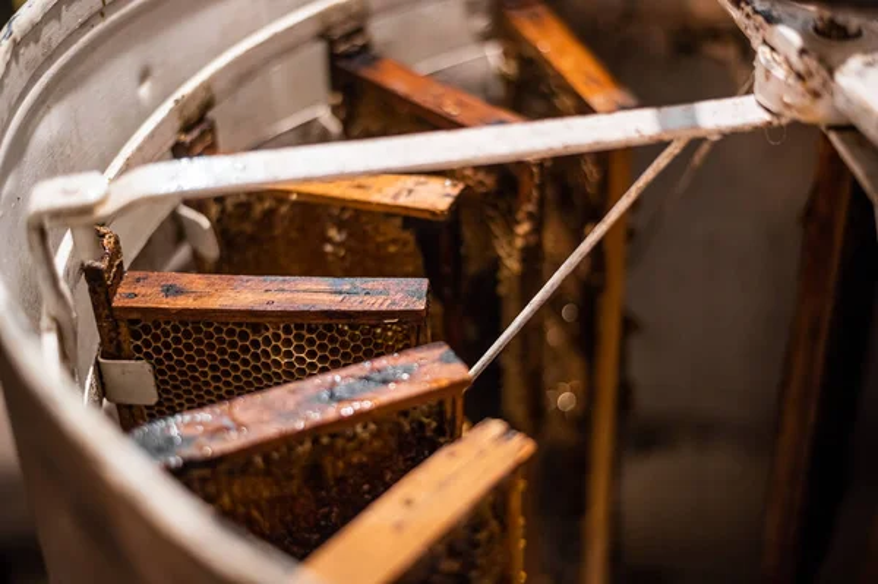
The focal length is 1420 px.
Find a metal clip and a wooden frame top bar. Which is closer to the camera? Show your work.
Metal clip: at (129, 382), depth ≈ 85.8 cm
Wooden frame top bar: at (306, 407), depth ≈ 73.2 cm
Compare the depths: 73.2 < 85.8
Closer: wooden frame top bar
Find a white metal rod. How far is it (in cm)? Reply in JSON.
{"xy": [430, 154], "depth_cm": 76.7}
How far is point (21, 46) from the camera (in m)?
0.822
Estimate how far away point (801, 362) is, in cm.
110.8
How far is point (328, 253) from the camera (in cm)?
101.5
